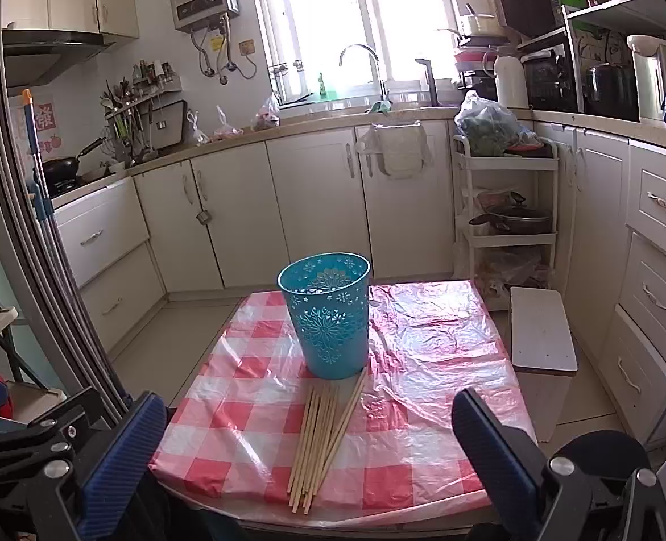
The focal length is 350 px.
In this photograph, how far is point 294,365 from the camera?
0.55 m

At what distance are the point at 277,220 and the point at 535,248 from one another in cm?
109.3

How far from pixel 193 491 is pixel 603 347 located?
1.10 metres

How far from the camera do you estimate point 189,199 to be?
58.97 inches

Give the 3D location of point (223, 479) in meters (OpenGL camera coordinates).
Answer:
(-0.127, -0.248, -0.346)

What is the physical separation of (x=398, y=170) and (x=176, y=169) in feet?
3.19

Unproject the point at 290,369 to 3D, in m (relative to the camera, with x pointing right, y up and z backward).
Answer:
(-0.066, -0.158, -0.541)

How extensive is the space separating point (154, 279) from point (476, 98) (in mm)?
1674

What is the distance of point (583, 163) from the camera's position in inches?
33.28

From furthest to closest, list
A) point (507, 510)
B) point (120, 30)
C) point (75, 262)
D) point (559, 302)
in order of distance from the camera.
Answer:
point (120, 30) > point (75, 262) > point (559, 302) > point (507, 510)

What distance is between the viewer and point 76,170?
1.31 metres

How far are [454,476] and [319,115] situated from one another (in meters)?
1.81

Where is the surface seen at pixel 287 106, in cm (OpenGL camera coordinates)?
(-23.7, 91.5, -178.3)

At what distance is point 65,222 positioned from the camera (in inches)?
40.83

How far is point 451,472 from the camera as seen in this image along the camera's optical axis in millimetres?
320

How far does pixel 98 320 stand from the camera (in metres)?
1.24

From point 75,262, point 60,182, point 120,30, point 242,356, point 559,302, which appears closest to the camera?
point 242,356

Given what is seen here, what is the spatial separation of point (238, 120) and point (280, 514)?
6.346 ft

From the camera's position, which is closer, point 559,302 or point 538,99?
point 559,302

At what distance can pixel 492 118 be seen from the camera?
979 millimetres

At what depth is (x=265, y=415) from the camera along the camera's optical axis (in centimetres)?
45.0

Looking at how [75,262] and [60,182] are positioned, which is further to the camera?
[60,182]

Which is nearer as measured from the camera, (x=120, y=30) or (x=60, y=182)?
(x=60, y=182)
